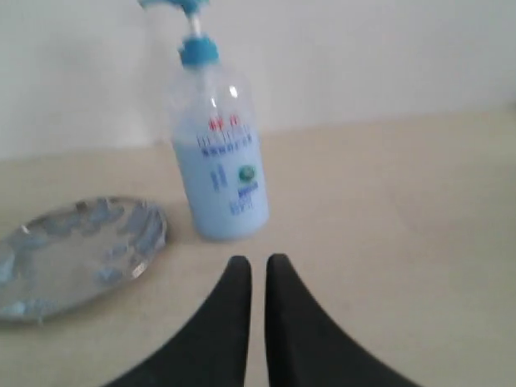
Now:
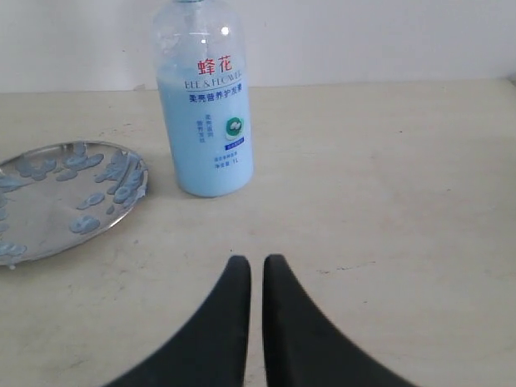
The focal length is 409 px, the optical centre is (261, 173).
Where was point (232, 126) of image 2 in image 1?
[245, 174]
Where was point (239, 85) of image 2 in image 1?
[249, 137]
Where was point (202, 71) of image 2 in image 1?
[213, 128]
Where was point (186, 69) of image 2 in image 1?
[198, 128]
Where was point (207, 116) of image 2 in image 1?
[220, 168]
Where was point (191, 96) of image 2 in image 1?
[204, 152]
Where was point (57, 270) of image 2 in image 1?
[84, 322]
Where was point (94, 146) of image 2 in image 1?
[115, 201]
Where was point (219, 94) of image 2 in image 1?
[230, 147]
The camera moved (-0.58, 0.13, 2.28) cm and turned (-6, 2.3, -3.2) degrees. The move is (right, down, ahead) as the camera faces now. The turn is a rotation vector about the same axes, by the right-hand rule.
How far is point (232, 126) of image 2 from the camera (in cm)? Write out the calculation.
Match in image 1: (245, 174)
Lens distortion: small
Corrected for the turn = (245, 174) rotated by (6, -2.3, 3.2) degrees = (230, 130)
Disparity in y = 130 - 126 = 4 px, too small to triangulate
Estimated depth ≈ 39.7 cm
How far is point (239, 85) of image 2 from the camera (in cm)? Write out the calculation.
Match in image 1: (249, 137)
Lens distortion: small
Corrected for the turn = (249, 137) rotated by (6, -2.3, 3.2) degrees = (236, 92)
Disparity in y = 92 - 85 = 7 px, too small to triangulate
Estimated depth ≈ 38.1 cm
